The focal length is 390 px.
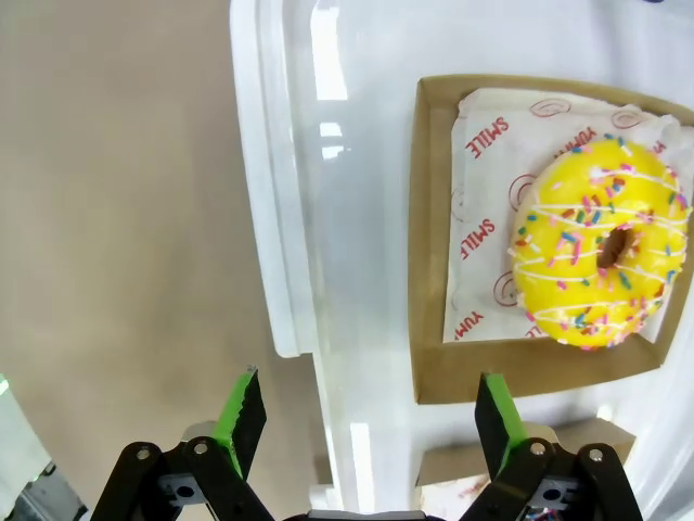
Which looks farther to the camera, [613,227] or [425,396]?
[425,396]

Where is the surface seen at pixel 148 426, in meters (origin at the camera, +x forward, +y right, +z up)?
(0.230, -0.136, -0.106)

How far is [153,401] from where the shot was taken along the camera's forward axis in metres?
0.221

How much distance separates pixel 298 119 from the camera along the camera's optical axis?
0.147 m

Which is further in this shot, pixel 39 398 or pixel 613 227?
pixel 39 398

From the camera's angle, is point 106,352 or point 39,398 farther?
point 39,398

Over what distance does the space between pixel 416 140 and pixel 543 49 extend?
0.072m

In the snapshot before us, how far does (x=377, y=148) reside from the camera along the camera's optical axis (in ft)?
0.503

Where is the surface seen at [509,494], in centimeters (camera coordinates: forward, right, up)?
(7.2, 3.5, -4.9)

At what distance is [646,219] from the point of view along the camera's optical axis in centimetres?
12.8

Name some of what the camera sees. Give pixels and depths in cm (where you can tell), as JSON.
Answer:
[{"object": "shallow cardboard tray", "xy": [431, 240], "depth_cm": 16.3}, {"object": "yellow donut", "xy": [602, 255]}]

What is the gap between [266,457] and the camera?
0.769 ft

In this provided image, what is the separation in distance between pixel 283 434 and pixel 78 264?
157 mm

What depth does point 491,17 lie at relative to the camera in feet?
0.416

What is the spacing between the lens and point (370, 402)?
8.03 inches

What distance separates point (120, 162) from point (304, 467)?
8.34 inches

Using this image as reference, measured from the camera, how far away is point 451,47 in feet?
0.444

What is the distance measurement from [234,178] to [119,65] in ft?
0.269
